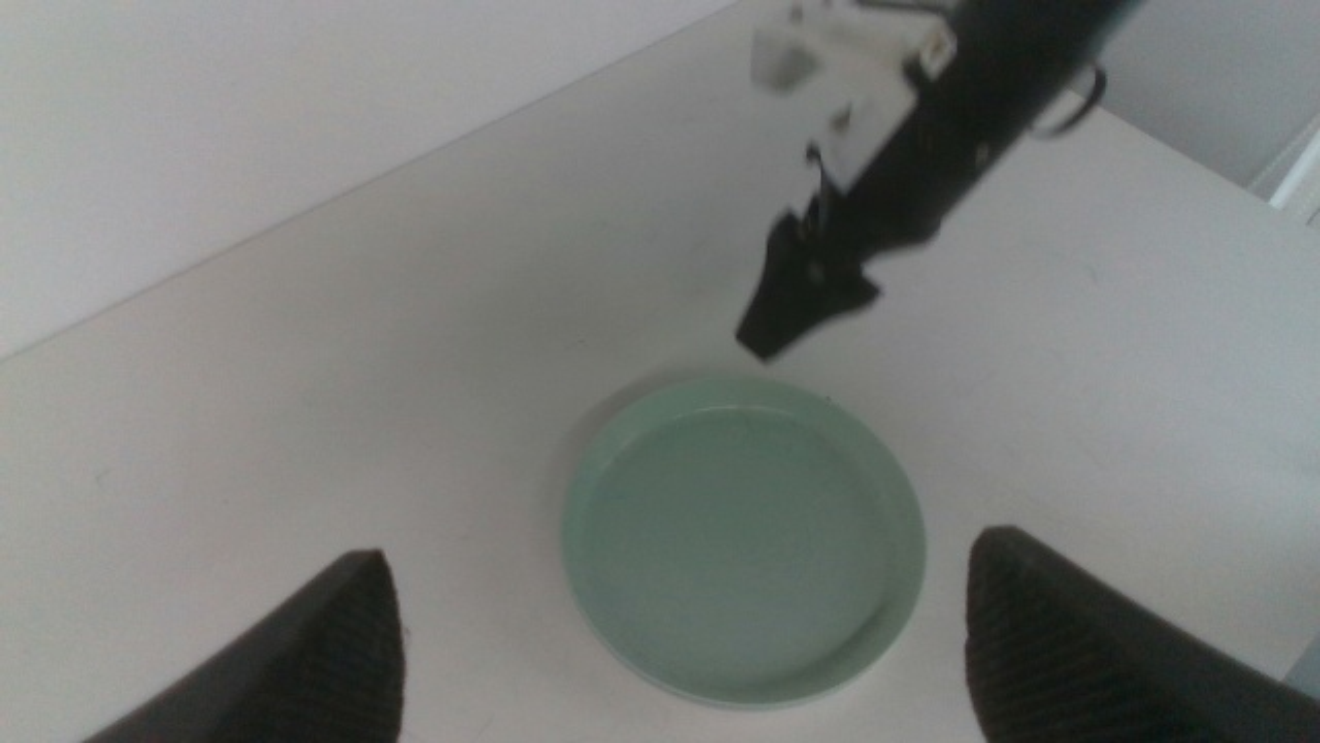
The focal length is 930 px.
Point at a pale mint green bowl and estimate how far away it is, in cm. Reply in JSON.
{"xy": [745, 535], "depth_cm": 51.9}
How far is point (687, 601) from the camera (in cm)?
49.1
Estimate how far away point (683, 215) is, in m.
0.70
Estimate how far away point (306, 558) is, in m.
0.50
